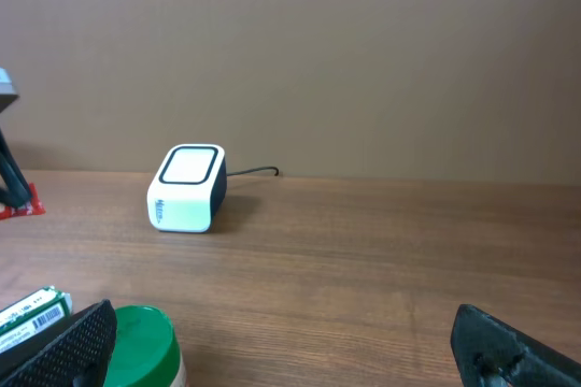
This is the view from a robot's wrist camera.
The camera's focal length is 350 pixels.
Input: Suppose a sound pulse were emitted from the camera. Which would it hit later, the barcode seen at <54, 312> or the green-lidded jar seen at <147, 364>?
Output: the barcode
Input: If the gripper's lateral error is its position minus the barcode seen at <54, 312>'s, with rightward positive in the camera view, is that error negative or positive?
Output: positive
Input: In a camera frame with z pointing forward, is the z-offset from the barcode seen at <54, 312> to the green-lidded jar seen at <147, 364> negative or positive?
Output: negative
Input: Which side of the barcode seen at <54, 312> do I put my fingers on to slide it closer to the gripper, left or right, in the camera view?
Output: left
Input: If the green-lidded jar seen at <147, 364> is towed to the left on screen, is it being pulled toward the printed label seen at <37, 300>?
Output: yes
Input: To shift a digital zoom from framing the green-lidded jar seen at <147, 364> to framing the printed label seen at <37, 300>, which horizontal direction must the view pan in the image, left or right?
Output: left
